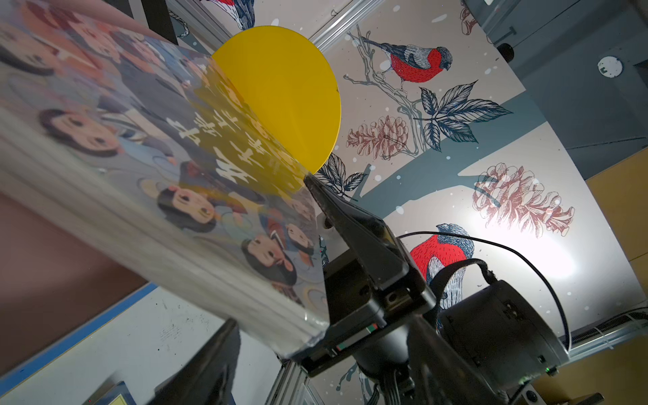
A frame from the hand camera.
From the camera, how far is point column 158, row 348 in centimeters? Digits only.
45.2
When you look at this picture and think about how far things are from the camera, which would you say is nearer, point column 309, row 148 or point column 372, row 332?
point column 372, row 332
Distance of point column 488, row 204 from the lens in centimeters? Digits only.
59.2
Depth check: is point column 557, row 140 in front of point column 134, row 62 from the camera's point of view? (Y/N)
N
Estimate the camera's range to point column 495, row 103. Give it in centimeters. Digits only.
56.7
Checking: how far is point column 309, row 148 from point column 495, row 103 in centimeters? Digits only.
54.0
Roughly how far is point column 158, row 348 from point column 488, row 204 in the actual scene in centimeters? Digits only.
81.2
